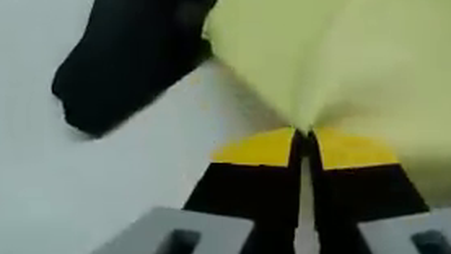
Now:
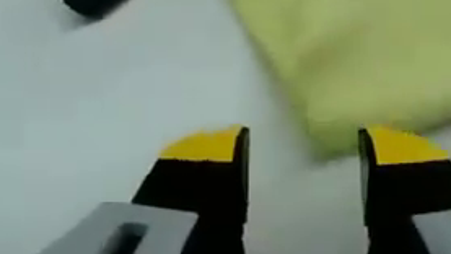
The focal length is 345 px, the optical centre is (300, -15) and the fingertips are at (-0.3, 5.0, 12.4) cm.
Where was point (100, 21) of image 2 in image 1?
[101, 139]
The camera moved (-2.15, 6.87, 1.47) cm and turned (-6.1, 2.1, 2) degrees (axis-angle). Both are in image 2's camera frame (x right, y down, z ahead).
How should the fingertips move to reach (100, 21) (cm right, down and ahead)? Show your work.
Same point in image 1: (101, 139)
Lens distortion: too large to triangulate
Estimated depth ~ 18.5 cm
Right of the camera ~ -12.3 cm
Down from the camera ~ 2.2 cm
From the fingertips = (right, down, depth) - fingertips = (-12.3, 2.2, 18.5) - (-0.3, 5.0, 12.4) = (-12.0, -2.8, 6.1) cm
If I closed now, would that point be between the fingertips? no
